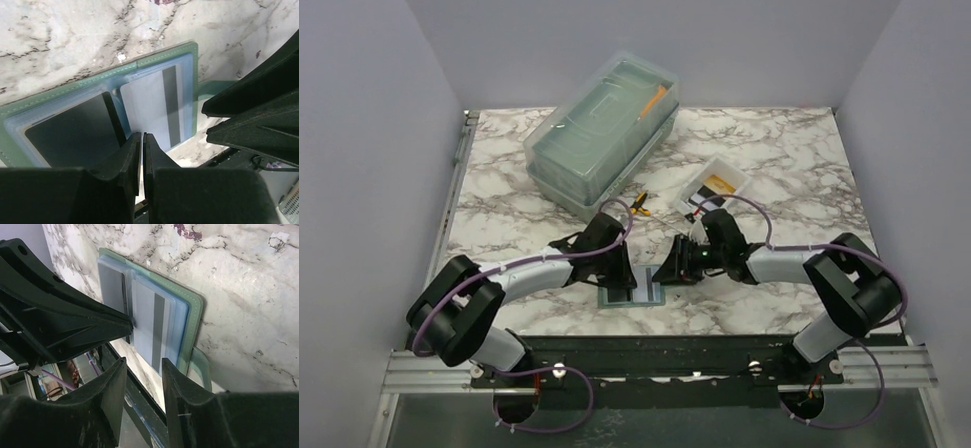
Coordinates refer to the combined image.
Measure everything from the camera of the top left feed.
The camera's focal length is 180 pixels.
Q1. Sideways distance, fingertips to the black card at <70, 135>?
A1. left by 1.9 inches

